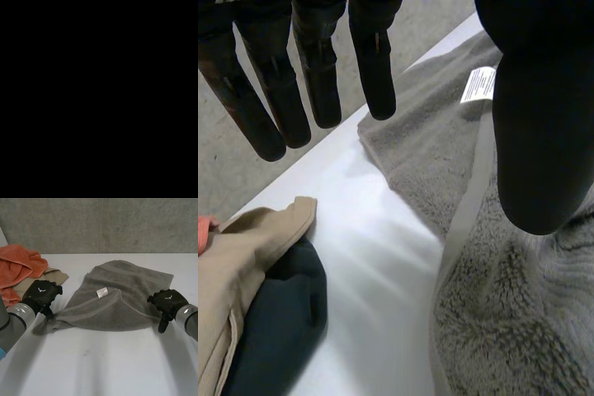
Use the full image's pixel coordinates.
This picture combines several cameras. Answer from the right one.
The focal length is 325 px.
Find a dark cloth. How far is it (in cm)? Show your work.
Location: (286, 313)
Edge pixels: (249, 309), (318, 343)
Apparent size = √((318 − 249)² + (343 − 309)²) = 77 px
Physical size ≈ 5.1 cm
Depth = focal length × physical size / apparent size = 325 × 5.1 / 77 = 21.5 cm
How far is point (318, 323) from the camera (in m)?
0.217
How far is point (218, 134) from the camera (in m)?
0.566
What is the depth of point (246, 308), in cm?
21.2
